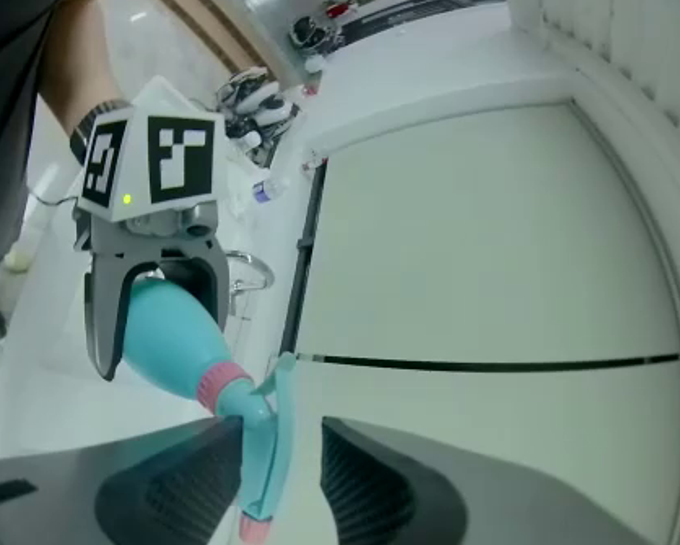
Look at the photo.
Compute the depth of the pink collar at pixel (217, 384) in camera coordinates. A rough figure will do. Tell me briefly. Answer: Somewhere near 0.12 metres.
Depth to the spot at (322, 114), please. A rough figure will do. Tell me briefly. Answer: Somewhere near 2.26 metres.
Please identify which of the bottle at pixel (165, 337) and the spot at (277, 111) is nearest the camera. Tell me briefly. Answer: The bottle at pixel (165, 337) is nearer.
In this picture, how far from the camera is the spot at (324, 285)? A rough figure will do. Tell me briefly. Answer: It's about 1.56 metres away.
